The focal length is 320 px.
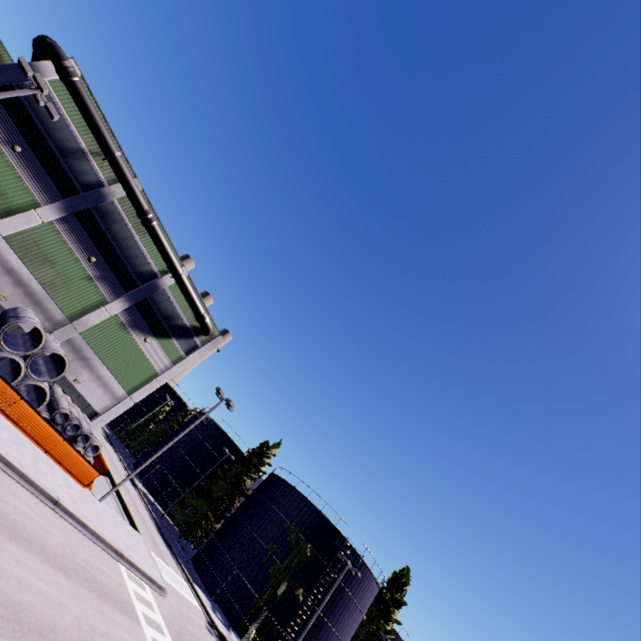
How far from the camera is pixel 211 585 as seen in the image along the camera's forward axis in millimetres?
31219

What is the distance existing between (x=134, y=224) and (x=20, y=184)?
715 cm

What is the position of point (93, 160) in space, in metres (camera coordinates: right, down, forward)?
(-17.28, -12.16, 24.41)

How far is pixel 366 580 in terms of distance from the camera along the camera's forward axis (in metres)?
34.0

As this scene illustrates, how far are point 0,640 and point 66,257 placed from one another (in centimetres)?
2394

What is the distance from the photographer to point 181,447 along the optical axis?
4869 centimetres

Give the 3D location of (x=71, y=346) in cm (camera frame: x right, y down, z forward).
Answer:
(-1975, 203, 2544)

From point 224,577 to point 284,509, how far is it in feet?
26.4

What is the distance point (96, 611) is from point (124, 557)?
6702 millimetres

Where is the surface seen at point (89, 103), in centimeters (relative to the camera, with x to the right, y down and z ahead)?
(-1614, -1516, 2241)

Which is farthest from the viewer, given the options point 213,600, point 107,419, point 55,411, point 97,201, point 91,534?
point 213,600

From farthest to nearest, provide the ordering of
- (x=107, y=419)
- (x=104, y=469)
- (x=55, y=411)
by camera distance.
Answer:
(x=107, y=419), (x=104, y=469), (x=55, y=411)

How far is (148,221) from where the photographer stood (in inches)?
1030

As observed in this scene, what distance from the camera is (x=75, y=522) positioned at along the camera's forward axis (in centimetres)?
1554

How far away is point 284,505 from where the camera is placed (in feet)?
118

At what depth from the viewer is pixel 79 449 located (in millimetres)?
21828

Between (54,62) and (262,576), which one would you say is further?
(262,576)

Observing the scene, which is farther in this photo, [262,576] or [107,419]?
[262,576]

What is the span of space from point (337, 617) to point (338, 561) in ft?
15.4

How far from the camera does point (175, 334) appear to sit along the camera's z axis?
3114 cm

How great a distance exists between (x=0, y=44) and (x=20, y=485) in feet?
136

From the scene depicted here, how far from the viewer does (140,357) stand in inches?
1148

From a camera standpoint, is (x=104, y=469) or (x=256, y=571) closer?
(x=104, y=469)
